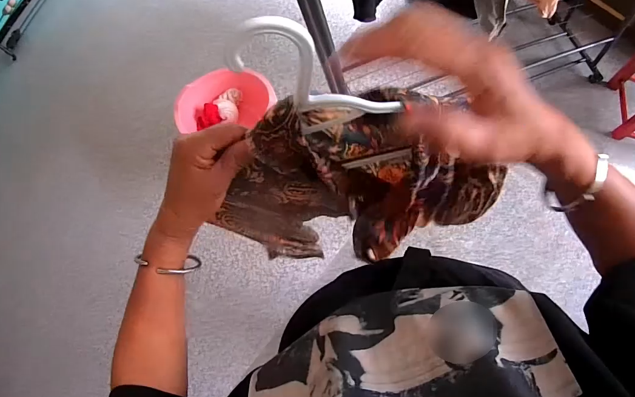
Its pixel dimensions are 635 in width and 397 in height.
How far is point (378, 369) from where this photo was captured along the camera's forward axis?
0.232m

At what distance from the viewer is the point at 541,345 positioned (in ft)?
0.638

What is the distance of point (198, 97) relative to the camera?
4.263 ft

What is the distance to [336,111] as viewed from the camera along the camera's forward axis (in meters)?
0.318

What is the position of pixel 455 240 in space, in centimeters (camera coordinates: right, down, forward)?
(52.2, 15.9, 134.3)

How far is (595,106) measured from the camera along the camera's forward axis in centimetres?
130.1

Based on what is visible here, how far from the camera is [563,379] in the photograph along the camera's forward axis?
165mm

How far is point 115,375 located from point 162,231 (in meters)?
0.160

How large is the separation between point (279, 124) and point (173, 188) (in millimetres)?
109

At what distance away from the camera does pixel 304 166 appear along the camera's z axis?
34.5cm

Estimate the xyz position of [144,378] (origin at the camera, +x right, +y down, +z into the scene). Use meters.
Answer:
(-0.173, 0.170, 0.304)

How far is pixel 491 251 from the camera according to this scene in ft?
4.304

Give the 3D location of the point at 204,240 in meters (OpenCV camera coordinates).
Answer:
(-0.490, 0.175, 1.554)

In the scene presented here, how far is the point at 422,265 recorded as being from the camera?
14.85 inches
